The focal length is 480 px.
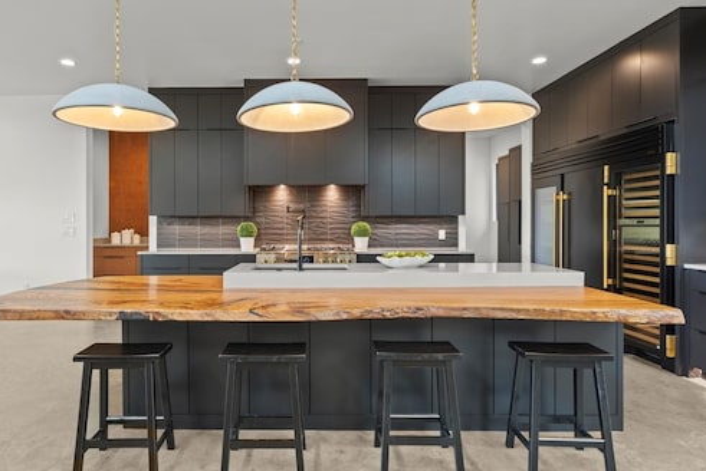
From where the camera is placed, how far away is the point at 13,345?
4361mm

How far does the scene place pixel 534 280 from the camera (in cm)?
278

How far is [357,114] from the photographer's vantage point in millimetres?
5281

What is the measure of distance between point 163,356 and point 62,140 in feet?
15.3

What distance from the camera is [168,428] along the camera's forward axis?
239cm

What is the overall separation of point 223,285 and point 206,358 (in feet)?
1.37

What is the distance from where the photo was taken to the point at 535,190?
595cm

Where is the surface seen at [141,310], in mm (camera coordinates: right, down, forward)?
(-888, 316, 1960)

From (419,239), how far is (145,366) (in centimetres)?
411

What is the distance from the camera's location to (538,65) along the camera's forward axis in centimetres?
495

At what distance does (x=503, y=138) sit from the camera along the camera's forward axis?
8037mm

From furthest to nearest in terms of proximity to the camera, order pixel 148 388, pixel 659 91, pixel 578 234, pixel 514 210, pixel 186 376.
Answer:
1. pixel 514 210
2. pixel 578 234
3. pixel 659 91
4. pixel 186 376
5. pixel 148 388

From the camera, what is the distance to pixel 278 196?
18.5 ft

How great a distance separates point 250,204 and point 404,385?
11.1 feet

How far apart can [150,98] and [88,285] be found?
3.66 feet

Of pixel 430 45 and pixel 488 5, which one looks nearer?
pixel 488 5

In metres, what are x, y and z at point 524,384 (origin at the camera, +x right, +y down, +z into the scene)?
(0.92, 0.81, 2.74)

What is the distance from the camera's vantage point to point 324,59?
4.59m

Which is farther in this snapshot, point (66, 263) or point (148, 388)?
point (66, 263)

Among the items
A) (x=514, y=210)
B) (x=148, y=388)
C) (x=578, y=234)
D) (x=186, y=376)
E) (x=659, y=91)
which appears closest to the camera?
(x=148, y=388)

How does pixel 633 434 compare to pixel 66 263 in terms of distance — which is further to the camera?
pixel 66 263

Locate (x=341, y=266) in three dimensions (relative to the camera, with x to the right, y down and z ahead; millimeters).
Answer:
(-80, 192, 3029)

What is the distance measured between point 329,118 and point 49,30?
8.72ft
